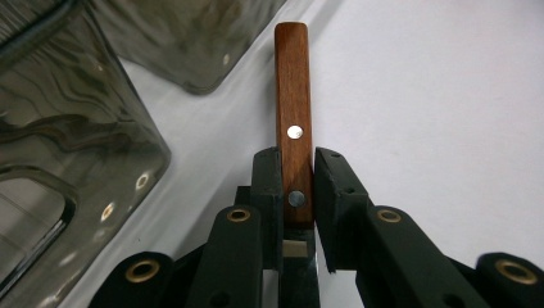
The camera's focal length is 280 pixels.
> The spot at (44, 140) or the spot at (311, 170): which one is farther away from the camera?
The spot at (311, 170).
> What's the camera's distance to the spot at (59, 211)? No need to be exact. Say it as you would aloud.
Eight centimetres.
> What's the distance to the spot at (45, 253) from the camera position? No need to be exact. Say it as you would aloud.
Eight centimetres.
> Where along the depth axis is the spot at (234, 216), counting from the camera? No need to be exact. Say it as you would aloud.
Seven centimetres.
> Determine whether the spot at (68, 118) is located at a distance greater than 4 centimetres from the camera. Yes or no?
Yes.
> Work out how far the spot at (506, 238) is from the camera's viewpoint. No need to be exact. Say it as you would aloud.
Twelve centimetres.
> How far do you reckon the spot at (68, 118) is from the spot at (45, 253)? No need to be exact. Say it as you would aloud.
Four centimetres.
